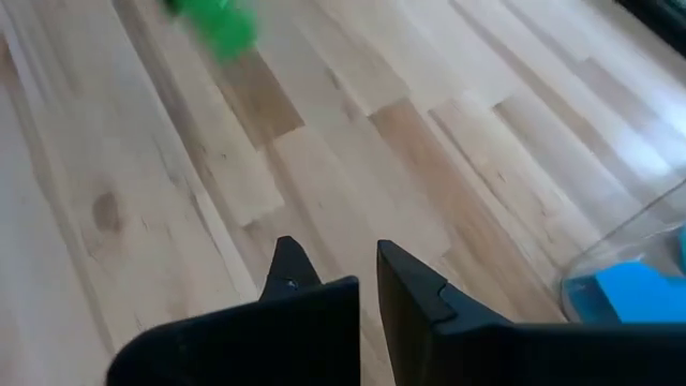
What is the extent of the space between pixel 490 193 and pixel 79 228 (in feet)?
0.944

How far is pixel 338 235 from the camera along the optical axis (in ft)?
0.784

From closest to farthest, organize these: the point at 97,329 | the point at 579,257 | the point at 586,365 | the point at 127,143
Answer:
the point at 586,365, the point at 97,329, the point at 579,257, the point at 127,143

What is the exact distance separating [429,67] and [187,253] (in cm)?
23.8

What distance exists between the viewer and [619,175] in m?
0.262

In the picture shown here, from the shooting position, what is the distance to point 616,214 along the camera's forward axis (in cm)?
25.0

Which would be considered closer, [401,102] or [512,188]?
[512,188]

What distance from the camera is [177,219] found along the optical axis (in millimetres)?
239

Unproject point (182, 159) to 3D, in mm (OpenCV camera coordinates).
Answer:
(-123, -26, 256)

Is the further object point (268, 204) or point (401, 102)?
point (401, 102)

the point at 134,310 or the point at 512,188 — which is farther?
the point at 512,188

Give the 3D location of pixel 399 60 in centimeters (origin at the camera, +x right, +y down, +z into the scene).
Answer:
(4.2, -11.3, 29.6)

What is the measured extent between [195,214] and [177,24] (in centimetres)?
18.1

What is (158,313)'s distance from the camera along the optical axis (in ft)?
0.710

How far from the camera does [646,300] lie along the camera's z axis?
195mm

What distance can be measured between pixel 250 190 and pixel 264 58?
0.120 metres

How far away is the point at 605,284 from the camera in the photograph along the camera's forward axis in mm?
202

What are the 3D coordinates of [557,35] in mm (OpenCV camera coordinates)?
(188, -143, 312)

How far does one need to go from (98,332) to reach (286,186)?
0.147 metres

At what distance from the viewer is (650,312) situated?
0.192 m

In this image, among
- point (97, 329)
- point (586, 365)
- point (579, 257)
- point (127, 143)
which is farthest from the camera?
point (127, 143)

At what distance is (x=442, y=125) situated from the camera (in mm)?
273

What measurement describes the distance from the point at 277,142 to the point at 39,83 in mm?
200
